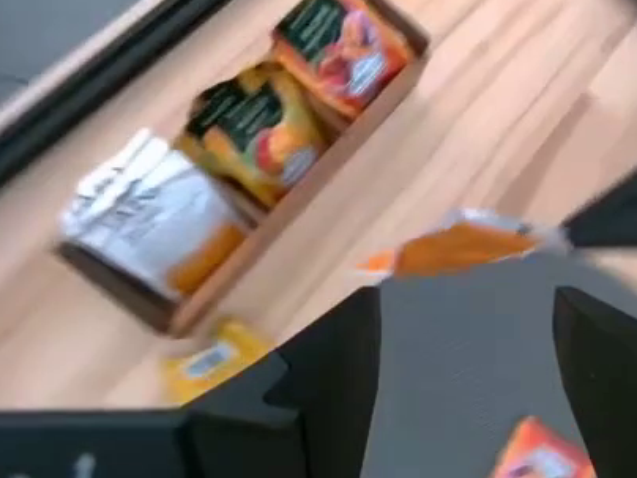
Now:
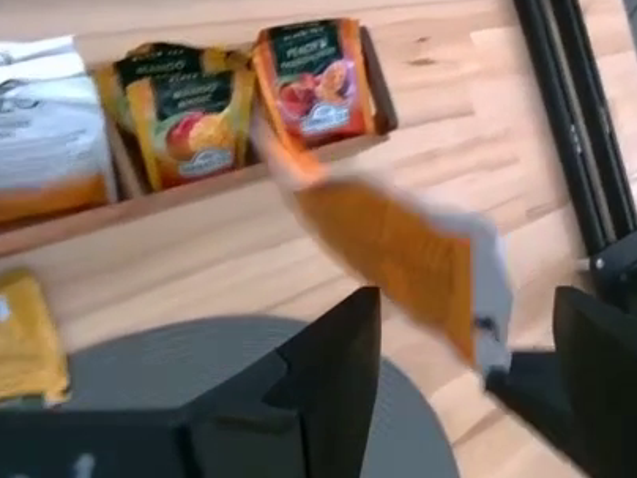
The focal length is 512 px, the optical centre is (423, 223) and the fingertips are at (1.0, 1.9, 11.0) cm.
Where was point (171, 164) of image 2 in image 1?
[274, 182]
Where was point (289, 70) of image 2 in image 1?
[312, 50]
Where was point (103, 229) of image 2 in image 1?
[258, 260]
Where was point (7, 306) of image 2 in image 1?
[230, 347]
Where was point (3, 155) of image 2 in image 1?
[160, 240]
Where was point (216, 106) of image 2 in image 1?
[276, 115]
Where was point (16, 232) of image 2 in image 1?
[200, 290]
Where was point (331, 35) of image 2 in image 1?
out of view
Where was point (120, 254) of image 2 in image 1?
[281, 272]
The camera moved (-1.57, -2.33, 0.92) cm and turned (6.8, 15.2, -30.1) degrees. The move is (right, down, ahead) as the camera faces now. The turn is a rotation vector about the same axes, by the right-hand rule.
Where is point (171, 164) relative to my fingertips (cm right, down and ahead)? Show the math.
In image 1: (274, 182)
Lens distortion: small
Corrected for the turn = (274, 182) rotated by (-6.8, -15.2, 30.1) degrees = (151, 126)
Parallax in y = 126 - 164 = -38 px
Pixels from centre = 126 - 223 = -97 px
Depth = (focal length · move down - pixels from centre · move ahead) / parallax = (512 · (-2.33) - (-97) · 0.92) / (-38) = (-1192.96 - (-89.24)) / (-38) = -1103.72 / (-38) = 29.0 cm
Right of the camera ≈ -14.4 cm
Down from the camera ≈ -3.4 cm
Offset = (right, down, depth) - fingertips = (-14.4, -3.4, 29.0) - (1.0, 1.9, 11.0) = (-15.4, -5.3, 18.0) cm
Would closing now pinch that exact spot? no
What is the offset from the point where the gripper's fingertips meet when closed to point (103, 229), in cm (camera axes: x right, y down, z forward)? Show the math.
In image 1: (258, 260)
Lens distortion: small
Corrected for the turn = (258, 260) rotated by (-6.8, -15.2, 30.1) degrees = (82, 189)
Parallax in y = 189 - 229 = -40 px
Pixels from centre = 189 - 223 = -34 px
Depth = (focal length · move down - pixels from centre · move ahead) / parallax = (512 · (-2.33) - (-34) · 0.92) / (-40) = (-1192.96 - (-31.28)) / (-40) = -1161.68 / (-40) = 29.0 cm
Right of the camera ≈ -18.4 cm
Down from the camera ≈ 0.3 cm
Offset = (right, down, depth) - fingertips = (-18.4, 0.3, 29.0) - (1.0, 1.9, 11.0) = (-19.4, -1.6, 18.0) cm
Would closing now pinch that exact spot? no
